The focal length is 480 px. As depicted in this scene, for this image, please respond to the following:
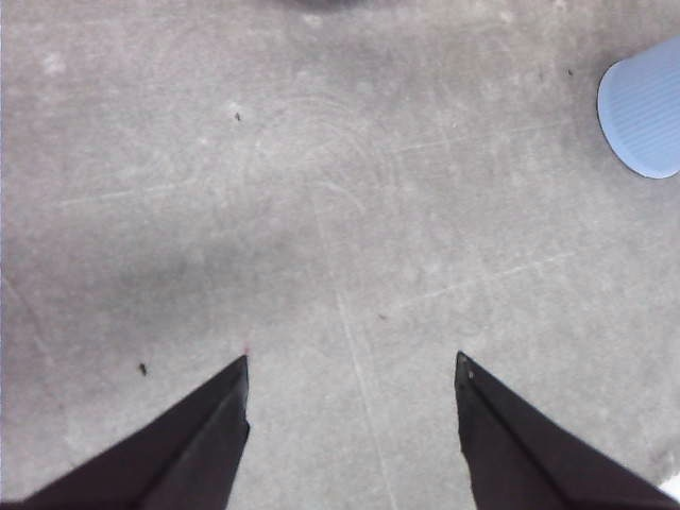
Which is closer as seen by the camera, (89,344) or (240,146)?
(89,344)

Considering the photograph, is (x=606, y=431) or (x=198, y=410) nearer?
(x=198, y=410)

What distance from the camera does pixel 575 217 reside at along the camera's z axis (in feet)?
0.99

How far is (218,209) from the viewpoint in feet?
0.76

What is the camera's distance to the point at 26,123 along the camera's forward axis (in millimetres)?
210

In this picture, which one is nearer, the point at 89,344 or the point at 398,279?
the point at 89,344

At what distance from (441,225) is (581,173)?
0.11 metres

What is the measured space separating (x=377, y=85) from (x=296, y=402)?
17.5 cm

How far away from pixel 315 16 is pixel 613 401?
0.923ft

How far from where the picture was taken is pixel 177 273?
221mm

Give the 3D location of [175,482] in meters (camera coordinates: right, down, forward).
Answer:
(-0.030, 0.038, 0.081)

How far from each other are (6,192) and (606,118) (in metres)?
0.34

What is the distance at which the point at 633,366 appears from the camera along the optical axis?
0.30 meters

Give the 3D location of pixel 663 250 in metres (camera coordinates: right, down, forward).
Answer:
(0.206, -0.003, 0.323)

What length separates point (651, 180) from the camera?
330 mm

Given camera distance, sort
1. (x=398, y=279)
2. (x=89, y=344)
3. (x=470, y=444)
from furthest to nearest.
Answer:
(x=398, y=279)
(x=89, y=344)
(x=470, y=444)

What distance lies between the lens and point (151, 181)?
8.81 inches

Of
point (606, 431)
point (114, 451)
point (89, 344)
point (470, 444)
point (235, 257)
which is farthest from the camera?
point (606, 431)

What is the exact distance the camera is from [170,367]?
21.4cm

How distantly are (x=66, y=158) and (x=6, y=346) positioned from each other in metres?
0.08

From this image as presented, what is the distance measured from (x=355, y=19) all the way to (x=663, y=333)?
0.893ft

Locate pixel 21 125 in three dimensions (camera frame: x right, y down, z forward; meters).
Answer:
(-0.144, -0.056, 0.210)

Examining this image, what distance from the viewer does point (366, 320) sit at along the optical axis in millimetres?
248
